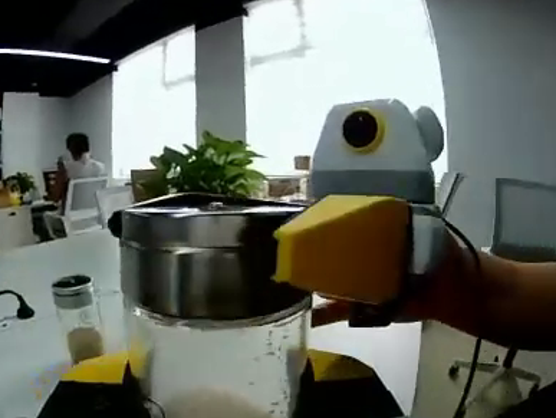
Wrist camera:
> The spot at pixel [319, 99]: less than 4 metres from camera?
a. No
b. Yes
b. Yes
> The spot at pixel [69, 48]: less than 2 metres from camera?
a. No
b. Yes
a. No
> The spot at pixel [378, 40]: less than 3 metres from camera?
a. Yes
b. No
a. Yes
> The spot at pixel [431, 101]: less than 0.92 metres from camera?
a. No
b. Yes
a. No
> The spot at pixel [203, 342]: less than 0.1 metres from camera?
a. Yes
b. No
a. Yes
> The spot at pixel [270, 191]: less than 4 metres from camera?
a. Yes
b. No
a. Yes
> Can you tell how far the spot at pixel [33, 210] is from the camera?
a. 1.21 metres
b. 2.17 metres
b. 2.17 metres
